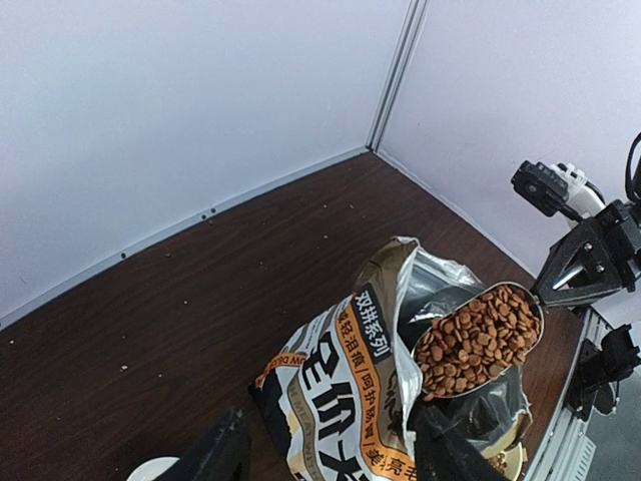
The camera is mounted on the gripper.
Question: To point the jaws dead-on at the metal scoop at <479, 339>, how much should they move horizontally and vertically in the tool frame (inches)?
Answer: Move the gripper 4.0 in to the right and 2.2 in down.

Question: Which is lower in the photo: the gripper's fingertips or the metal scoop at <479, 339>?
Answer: In the photo, the gripper's fingertips appear lower than the metal scoop at <479, 339>.

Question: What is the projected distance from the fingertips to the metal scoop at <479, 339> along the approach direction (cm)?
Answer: Roughly 10.6 cm.

